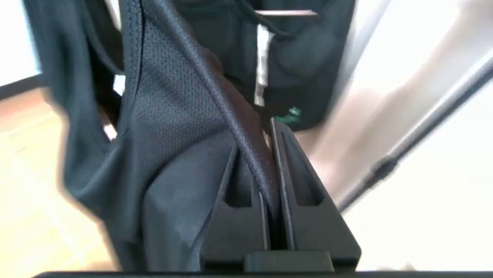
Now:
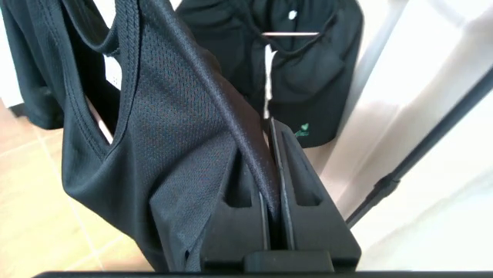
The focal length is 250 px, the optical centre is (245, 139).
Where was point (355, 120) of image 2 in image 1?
[346, 104]
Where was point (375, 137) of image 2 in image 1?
[366, 119]
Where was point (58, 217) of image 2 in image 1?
[33, 218]
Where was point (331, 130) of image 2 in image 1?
[320, 113]
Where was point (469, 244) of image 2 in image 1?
[455, 219]
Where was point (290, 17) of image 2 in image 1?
out of view
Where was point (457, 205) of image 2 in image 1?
[444, 184]
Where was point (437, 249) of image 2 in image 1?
[424, 225]
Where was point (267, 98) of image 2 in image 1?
[259, 83]
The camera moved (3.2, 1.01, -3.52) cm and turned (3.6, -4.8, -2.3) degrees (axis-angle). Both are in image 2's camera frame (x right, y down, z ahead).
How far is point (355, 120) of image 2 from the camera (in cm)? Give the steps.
Same point in image 1: (346, 104)
Lens distortion: small
Without the rotation = (346, 104) rotated by (-3.6, 4.8, 2.3) degrees = (372, 123)
Shift in x = 372 - 355 = 17 px
Pixels from centre = 372 - 245 = 127 px
Depth = (focal length * move right - pixels from centre * move ahead) / shift = (250 * 3.2 - 127 * (-3.52)) / 17 = (800 - (-447.04)) / 17 = 1247.04 / 17 = 73.4 cm
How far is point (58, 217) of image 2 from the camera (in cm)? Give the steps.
Same point in image 1: (33, 218)
Lens distortion: too large to triangulate
Depth by eye ~ 112.6 cm
